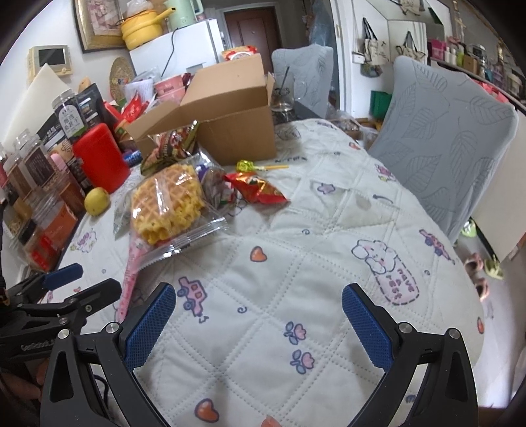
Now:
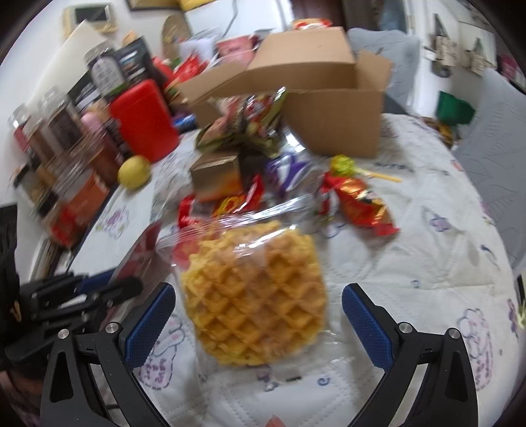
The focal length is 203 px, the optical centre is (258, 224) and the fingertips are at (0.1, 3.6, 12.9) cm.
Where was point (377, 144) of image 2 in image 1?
[276, 146]
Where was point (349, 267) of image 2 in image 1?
[250, 230]
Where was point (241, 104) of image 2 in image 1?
[167, 137]
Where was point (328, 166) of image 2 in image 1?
[235, 169]
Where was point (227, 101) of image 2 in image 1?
[159, 136]
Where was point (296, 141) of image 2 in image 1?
[206, 155]
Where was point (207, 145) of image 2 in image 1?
[148, 168]
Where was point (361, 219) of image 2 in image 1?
[252, 197]
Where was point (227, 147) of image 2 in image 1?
[161, 168]
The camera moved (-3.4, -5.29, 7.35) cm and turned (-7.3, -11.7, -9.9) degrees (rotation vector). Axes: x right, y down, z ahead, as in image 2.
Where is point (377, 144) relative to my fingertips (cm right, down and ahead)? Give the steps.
Same point in image 1: (276, 146)
Lens distortion: too large to triangulate
Depth by eye ≈ 19.5 cm
Right of the camera ≈ 13.9 cm
Down from the camera ≈ -9.4 cm
Offset = (right, down, depth) − fingertips = (13.9, -9.4, 19.5) − (0.1, 3.6, 12.9) = (13.8, -13.0, 6.6) cm
Would closing now pinch that exact spot? no
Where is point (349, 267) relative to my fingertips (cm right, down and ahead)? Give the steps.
Same point in image 1: (250, 230)
Lens distortion: small
Corrected for the turn = (250, 230) rotated by (7.3, 11.7, 9.9) degrees = (293, 206)
Parallax in y = 206 − 267 = -61 px
Pixels from centre = 206 − 224 = -18 px
Depth = (focal length × move down − pixels from centre × move ahead) / parallax = (203 × (-5.29) − (-18) × 7.35) / (-61) = (-1073.87 − (-132.3)) / (-61) = -941.57 / (-61) = 15.4 cm
Right of the camera ≈ 7.5 cm
Down from the camera ≈ 3.6 cm
Offset = (right, down, depth) − fingertips = (7.5, 3.6, 15.4) − (0.1, 3.6, 12.9) = (7.4, 0.0, 2.5) cm
Would closing now pinch that exact spot? no
